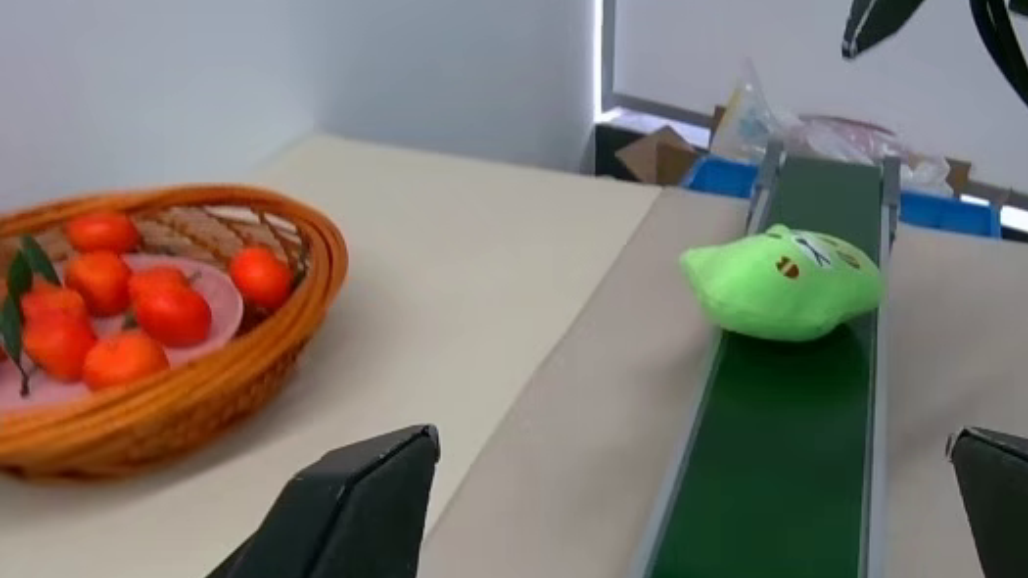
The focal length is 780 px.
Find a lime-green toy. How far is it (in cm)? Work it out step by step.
Location: (784, 285)
Endpoints: (769, 227), (803, 342)
Size in pixels = √((803 - 769)² + (342 - 227)²) = 120 px
Actual size ≈ 6.2 cm
Distance from the camera = focal length × actual size / size in pixels = 780 × 6.2 / 120 = 40.3 cm
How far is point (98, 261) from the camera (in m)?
0.464
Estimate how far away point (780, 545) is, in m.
0.285
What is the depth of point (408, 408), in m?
0.450
